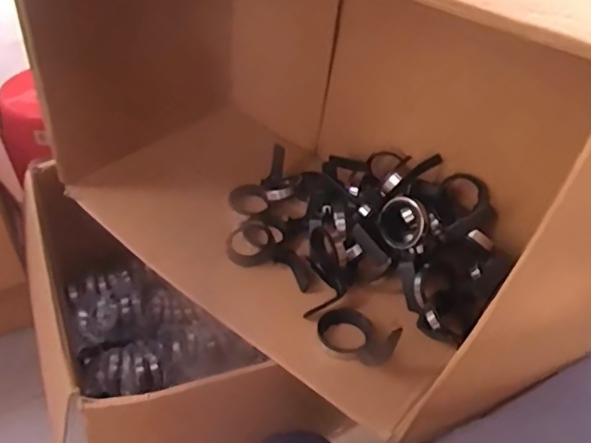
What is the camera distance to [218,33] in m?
1.10

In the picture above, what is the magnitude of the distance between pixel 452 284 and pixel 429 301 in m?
0.04

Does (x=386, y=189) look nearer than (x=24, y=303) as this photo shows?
Yes

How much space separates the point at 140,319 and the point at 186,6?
59.1 centimetres

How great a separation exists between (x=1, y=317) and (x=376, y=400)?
2.379ft

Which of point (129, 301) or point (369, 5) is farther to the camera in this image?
point (129, 301)

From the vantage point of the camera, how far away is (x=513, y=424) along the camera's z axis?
0.52 metres

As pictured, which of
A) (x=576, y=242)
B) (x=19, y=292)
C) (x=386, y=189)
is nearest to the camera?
(x=576, y=242)

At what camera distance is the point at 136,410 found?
0.63 metres

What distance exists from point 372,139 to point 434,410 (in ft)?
1.61

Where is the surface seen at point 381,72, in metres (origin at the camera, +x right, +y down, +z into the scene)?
(0.135, -0.234, 0.854)

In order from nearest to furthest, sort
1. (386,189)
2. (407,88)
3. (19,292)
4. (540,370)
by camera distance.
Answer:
(540,370) → (386,189) → (407,88) → (19,292)

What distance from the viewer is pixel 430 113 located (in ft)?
2.78

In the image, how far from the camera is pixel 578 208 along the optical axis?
0.37 meters

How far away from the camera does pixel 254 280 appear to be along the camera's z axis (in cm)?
78.5

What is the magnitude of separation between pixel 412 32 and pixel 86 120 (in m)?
0.68

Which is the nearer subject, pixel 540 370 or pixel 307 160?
pixel 540 370

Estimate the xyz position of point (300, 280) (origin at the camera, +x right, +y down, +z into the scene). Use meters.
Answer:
(0.007, 0.084, 0.779)

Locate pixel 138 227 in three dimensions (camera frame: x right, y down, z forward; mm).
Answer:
(-247, 9, 856)

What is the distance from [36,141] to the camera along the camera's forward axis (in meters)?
1.19

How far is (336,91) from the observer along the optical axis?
0.89m

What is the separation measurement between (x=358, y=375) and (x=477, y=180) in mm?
346

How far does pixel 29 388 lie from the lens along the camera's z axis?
1.00 metres
